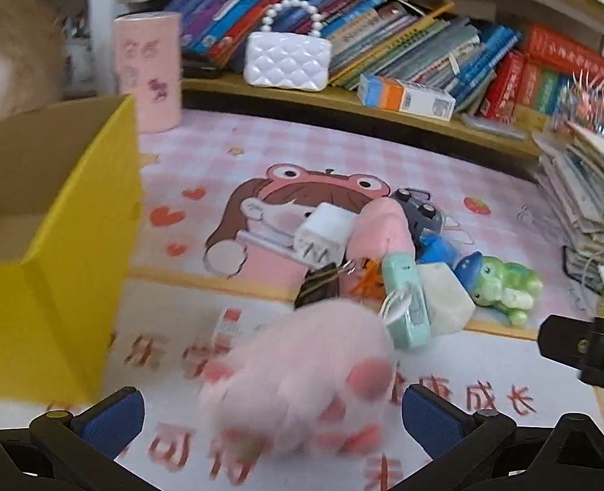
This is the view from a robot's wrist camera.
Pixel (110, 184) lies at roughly 24.5 cm from the camera.
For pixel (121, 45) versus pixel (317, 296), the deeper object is pixel (121, 45).
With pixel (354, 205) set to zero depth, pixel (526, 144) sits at 18.1 cm.
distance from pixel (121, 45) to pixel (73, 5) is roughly 49.3 cm
